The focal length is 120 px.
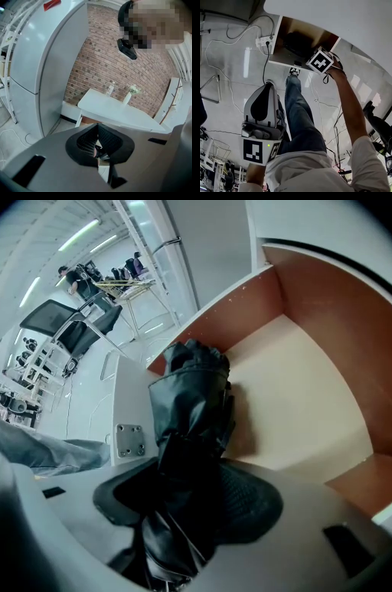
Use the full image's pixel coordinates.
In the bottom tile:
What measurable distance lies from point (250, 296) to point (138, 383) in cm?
21.6

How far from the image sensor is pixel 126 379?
0.524ft

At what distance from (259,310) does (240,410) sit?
164mm

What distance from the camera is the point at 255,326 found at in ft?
0.59

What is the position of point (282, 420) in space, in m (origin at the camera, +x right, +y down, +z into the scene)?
(0.116, 0.032, 0.136)

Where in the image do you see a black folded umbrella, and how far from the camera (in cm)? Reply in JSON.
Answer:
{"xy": [193, 406], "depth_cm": 9.1}

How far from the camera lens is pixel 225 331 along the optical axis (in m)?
0.18

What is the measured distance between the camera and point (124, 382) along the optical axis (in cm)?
15.4

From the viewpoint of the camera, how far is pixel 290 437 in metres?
0.12

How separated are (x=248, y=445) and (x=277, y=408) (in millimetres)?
66

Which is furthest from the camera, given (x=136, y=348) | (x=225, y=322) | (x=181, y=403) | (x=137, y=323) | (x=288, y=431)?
(x=137, y=323)

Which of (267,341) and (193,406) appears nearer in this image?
(193,406)

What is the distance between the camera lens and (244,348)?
193 mm

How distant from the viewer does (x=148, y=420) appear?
0.15 m

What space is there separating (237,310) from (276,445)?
20.0 centimetres

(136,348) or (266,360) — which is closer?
(266,360)

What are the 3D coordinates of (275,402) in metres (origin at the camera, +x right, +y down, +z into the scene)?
(0.111, 0.009, 0.146)

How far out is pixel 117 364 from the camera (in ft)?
0.52
